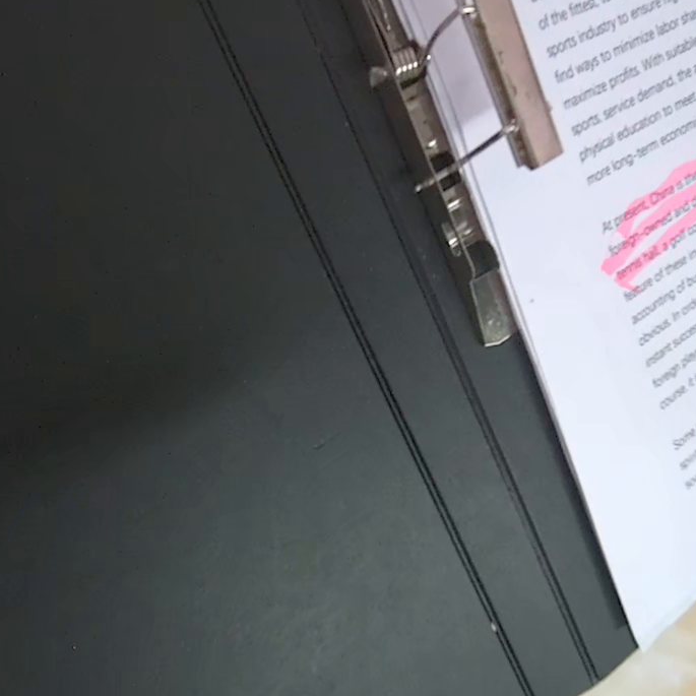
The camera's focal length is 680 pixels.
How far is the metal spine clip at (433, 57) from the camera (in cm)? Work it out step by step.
Physical size ≈ 3.5 cm
Edges: (369, 80), (520, 27)
Size in pixels = √((520 − 369)² + (80 − 27)²) = 160 px
Distance = focal length × physical size / size in pixels = 680 × 3.5 / 160 = 14.9 cm
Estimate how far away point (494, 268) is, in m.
0.175
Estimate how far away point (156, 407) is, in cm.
15.4
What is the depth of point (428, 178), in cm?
16.4
